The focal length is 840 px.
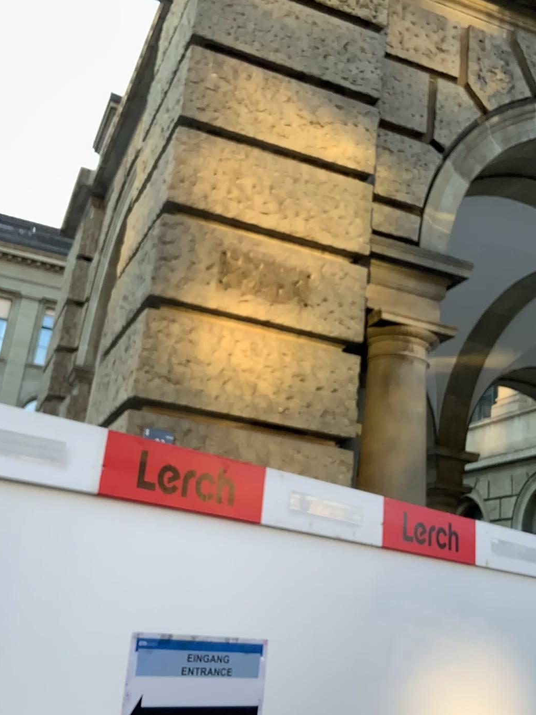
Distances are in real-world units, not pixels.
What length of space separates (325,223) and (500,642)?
92.9 inches

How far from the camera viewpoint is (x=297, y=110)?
4621 mm

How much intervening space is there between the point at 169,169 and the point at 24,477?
280 centimetres

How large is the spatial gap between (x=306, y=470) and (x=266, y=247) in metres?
1.16

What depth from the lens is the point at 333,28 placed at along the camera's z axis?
4877 millimetres

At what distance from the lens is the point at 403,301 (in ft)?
15.9

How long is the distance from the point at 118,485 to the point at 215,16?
3.47m

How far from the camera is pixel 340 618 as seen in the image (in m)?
2.40

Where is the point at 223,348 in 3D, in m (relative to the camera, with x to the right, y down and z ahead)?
(-0.22, -0.04, 4.11)

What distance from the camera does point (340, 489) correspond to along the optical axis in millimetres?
2480

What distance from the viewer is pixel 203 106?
442 cm

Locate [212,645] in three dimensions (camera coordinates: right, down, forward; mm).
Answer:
(-135, 697, 2074)

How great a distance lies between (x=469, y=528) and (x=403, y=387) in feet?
6.05

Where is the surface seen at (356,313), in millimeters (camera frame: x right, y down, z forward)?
(468, -232, 4423)

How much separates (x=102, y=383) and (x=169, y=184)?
1.07 m

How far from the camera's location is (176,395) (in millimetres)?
3962

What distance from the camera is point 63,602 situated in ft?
6.01

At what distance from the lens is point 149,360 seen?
4.03 metres
